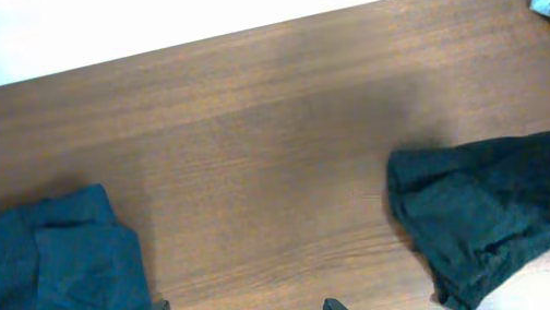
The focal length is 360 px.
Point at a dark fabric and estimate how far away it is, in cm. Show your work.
Position in the image: (494, 198)
Edges: (489, 140), (506, 278)
Span in pixels = √((506 − 489)² + (278 − 140)²) = 139 px
Actual span ≈ 18.9 cm
Depth = focal length × actual span / span in pixels = 360 × 18.9 / 139 = 48.9 cm
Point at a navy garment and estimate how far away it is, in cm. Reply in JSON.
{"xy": [50, 297], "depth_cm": 47.1}
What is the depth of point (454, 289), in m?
0.478
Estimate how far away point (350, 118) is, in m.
0.556
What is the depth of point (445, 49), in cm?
57.9
